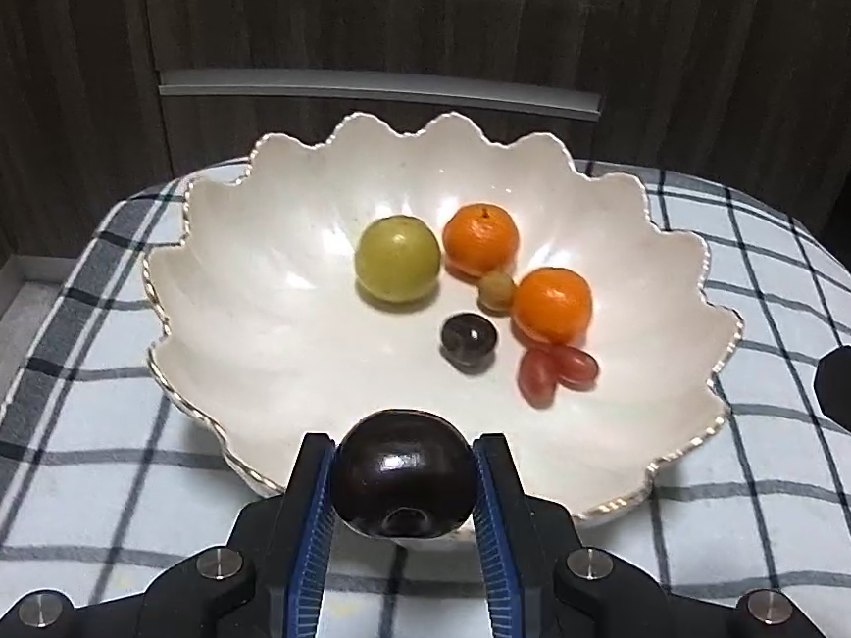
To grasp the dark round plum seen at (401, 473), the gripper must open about three centimetres.
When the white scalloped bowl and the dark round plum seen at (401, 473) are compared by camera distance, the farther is the white scalloped bowl.
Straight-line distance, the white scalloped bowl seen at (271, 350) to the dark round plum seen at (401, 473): twenty-one centimetres.
